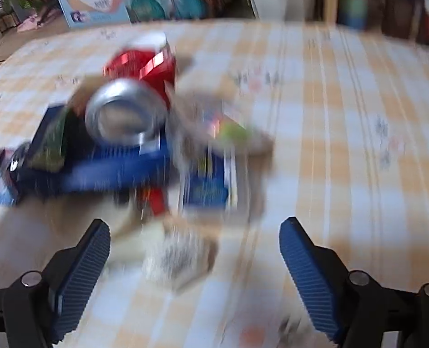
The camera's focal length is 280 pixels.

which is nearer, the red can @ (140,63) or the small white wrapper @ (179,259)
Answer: the small white wrapper
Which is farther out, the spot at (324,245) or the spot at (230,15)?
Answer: the spot at (230,15)
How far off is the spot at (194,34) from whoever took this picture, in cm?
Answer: 45.2 cm
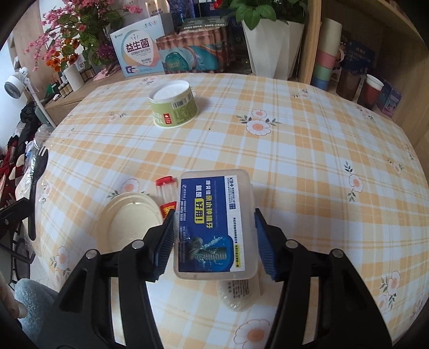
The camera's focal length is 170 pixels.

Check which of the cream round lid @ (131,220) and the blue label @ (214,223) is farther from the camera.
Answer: the cream round lid
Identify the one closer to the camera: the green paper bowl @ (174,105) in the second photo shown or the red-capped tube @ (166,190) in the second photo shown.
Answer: the red-capped tube
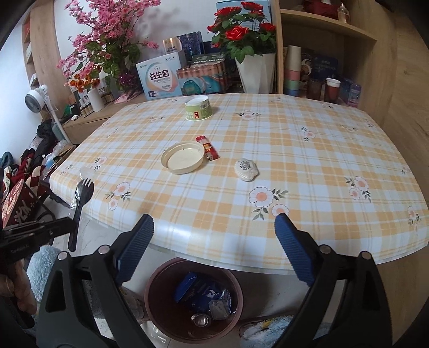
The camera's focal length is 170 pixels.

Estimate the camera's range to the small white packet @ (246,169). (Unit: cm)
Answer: 27.8 cm
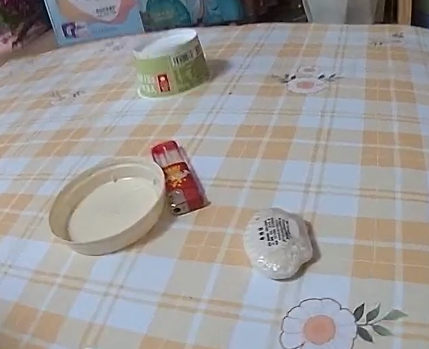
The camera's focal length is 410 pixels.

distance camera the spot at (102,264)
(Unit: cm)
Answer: 26.0 cm
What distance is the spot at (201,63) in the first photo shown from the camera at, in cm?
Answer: 38.1 cm
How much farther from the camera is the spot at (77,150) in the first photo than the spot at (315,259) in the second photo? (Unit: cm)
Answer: 16.1 cm
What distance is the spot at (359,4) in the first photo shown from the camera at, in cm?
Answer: 40.8 cm
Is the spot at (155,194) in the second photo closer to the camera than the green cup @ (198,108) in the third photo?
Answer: yes
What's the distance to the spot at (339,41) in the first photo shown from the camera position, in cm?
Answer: 39.9 cm
